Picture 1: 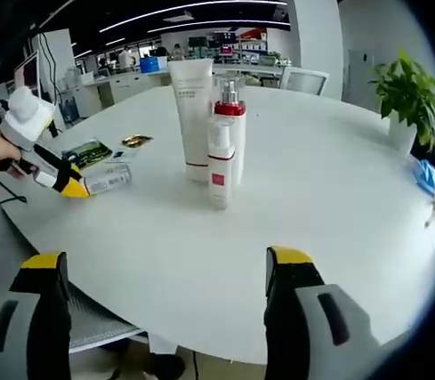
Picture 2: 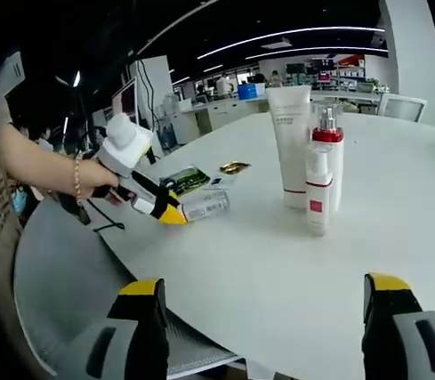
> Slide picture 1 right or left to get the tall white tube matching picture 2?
right
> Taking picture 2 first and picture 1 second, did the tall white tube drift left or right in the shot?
left
